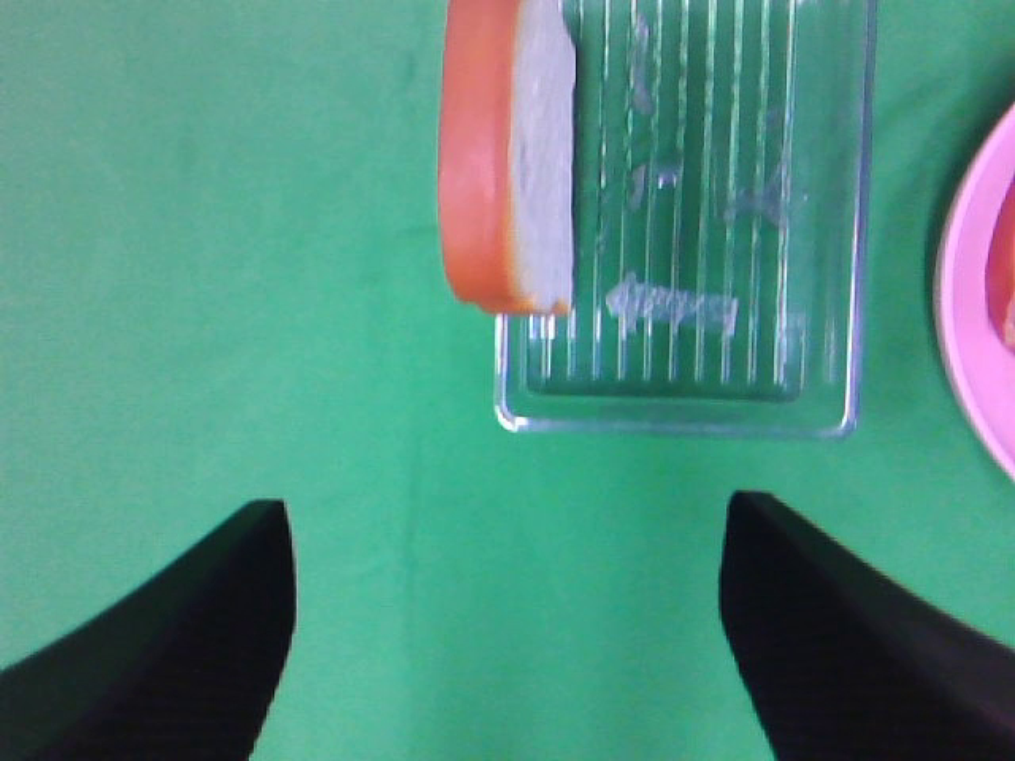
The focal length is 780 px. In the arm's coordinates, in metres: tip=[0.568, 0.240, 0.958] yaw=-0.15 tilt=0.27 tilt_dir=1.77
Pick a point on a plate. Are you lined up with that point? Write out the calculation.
Plate: at (977, 360)
Spot straight below the gripper: (541, 360)
Offset right in the picture ≈ 0.173 m
Offset up in the picture ≈ 0.009 m
Picture right, in the arm's axes = (cos(yaw), sin(yaw)) = (cos(-0.15), sin(-0.15)) = (0.989, -0.149)
Picture up, in the arm's axes = (-sin(yaw), cos(yaw)) = (0.149, 0.989)
Move = offset right × picture right + offset up × picture up = 0.173 × (0.989, -0.149) + 0.009 × (0.149, 0.989) = (0.172, -0.017) m
New position = tip + move = (0.568, 0.240) + (0.172, -0.017) = (0.740, 0.223) m
Length of the move = √(0.172² + (-0.017)²) = 0.173 m
Lined up (within 0.02 m)? 0.173 ≥ 0.02, so no
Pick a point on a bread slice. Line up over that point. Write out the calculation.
Bread slice: at (509, 51)
Spot straight below the gripper: (541, 360)
Offset right in the picture ≈ -0.008 m
Offset up in the picture ≈ 0.100 m
Picture right, in the arm's axes = (cos(yaw), sin(yaw)) = (cos(-0.15), sin(-0.15)) = (0.989, -0.149)
Picture up, in the arm's axes = (-sin(yaw), cos(yaw)) = (0.149, 0.989)
Move = offset right × picture right + offset up × picture up = -0.008 × (0.989, -0.149) + 0.100 × (0.149, 0.989) = (0.007, 0.100) m
New position = tip + move = (0.568, 0.240) + (0.007, 0.100) = (0.575, 0.340) m
Length of the move = √(0.007² + 0.100²) = 0.100 m
Lined up to begin with (within 0.02 m)? 0.100 ≥ 0.02, so no
